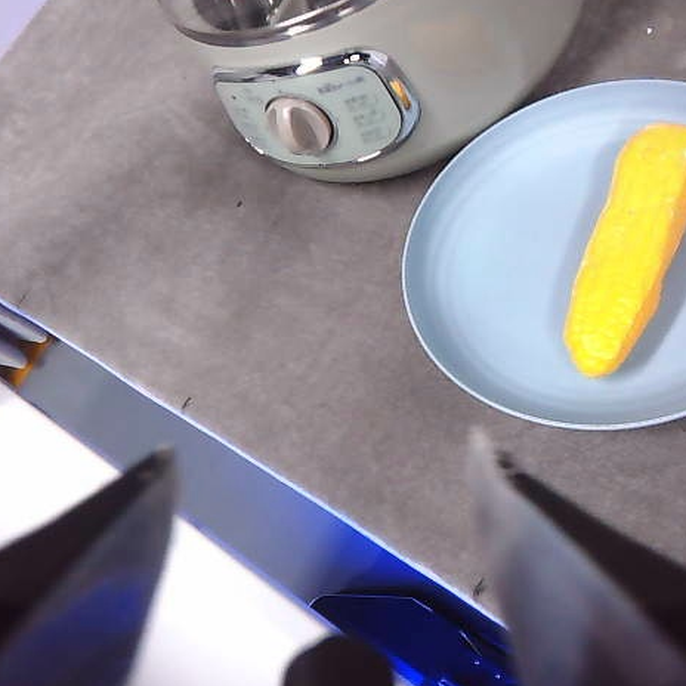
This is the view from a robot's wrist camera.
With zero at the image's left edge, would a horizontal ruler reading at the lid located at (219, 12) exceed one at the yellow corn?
no
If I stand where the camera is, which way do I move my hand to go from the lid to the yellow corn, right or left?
right
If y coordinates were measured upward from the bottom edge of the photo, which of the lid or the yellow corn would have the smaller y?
the yellow corn
